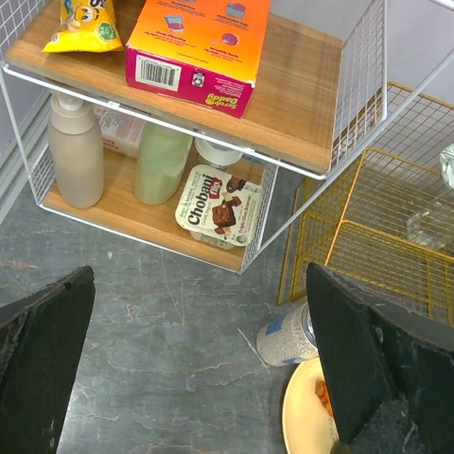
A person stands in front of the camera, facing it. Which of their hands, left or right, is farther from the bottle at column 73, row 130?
left
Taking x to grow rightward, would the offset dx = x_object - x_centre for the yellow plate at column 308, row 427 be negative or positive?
positive
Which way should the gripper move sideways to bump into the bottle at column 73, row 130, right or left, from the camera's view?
left
